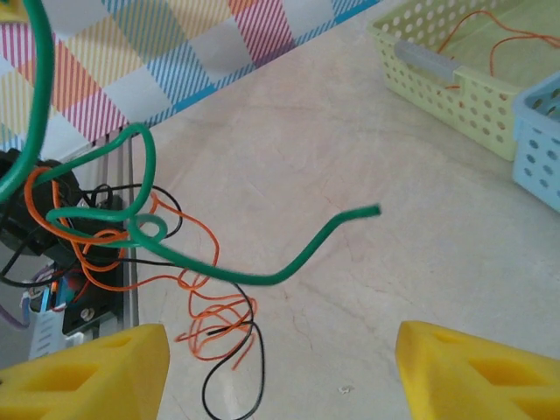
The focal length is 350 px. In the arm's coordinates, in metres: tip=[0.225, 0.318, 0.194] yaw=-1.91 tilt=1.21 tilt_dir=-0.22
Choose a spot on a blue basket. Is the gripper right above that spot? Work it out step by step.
Blue basket: pixel (535, 105)
Spot straight below the gripper: below the picture
Gap right in the picture ≈ 0.163 m
Gap up in the picture ≈ 0.184 m
Picture right, in the arm's axes = (cos(yaw), sin(yaw)) = (cos(-1.91), sin(-1.91)) = (-0.333, -0.943)
Picture up, in the arm's axes = (-sin(yaw), cos(yaw)) = (0.943, -0.333)
Move = gap right × picture right + gap up × picture up = 0.163 × (-0.333, -0.943) + 0.184 × (0.943, -0.333) = (0.119, -0.215) m
Target = tip + move = (0.225, 0.318) + (0.119, -0.215) = (0.344, 0.103) m
Length of the move = √(0.119² + (-0.215)²) = 0.246 m
Lined up (within 0.02 m)? 0.246 ≥ 0.02, so no
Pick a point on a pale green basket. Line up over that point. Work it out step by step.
Pale green basket: pixel (485, 124)
Spot straight below the gripper: below the picture
Gap right in the picture ≈ 0.147 m
Gap up in the picture ≈ 0.220 m
Picture right, in the arm's axes = (cos(yaw), sin(yaw)) = (cos(-1.91), sin(-1.91)) = (-0.333, -0.943)
Picture up, in the arm's axes = (-sin(yaw), cos(yaw)) = (0.943, -0.333)
Move = gap right × picture right + gap up × picture up = 0.147 × (-0.333, -0.943) + 0.220 × (0.943, -0.333) = (0.159, -0.212) m
Target = tip + move = (0.225, 0.318) + (0.159, -0.212) = (0.384, 0.106) m
Length of the move = √(0.159² + (-0.212)²) = 0.265 m
Lined up before the move (within 0.02 m)? 0.265 ≥ 0.02, so no
